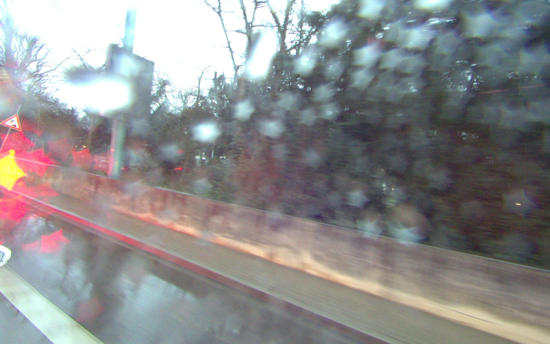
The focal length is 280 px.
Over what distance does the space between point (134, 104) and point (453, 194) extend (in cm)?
830

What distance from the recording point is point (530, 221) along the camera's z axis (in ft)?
14.1

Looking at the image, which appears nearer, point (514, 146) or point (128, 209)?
point (514, 146)

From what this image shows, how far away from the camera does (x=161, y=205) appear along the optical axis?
6278 millimetres

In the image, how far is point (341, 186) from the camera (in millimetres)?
5931

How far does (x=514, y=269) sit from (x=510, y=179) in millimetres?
1349

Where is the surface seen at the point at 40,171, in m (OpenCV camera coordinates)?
(-8.18, -0.27, 9.81)

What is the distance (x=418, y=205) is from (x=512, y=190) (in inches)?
57.4

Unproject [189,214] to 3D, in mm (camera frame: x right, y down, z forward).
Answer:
(-1746, 678, 5702)

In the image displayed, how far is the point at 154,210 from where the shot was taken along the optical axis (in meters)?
6.32

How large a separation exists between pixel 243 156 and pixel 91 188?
4303 mm

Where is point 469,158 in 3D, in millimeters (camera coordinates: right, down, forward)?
(3361, -355, 4924)

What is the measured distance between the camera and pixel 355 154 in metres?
5.92

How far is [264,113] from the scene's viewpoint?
10747 mm

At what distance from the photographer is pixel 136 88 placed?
821 cm

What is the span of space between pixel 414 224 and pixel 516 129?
7.62ft

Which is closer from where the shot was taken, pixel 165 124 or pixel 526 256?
pixel 526 256

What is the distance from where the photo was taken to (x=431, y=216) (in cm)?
576

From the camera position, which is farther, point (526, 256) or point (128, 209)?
point (128, 209)

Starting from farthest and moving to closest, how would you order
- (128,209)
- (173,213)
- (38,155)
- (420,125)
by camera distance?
(38,155) > (128,209) > (173,213) > (420,125)

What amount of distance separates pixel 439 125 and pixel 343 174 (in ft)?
6.55

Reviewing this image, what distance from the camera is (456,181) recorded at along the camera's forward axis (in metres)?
5.13

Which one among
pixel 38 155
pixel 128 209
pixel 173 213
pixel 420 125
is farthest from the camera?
pixel 38 155
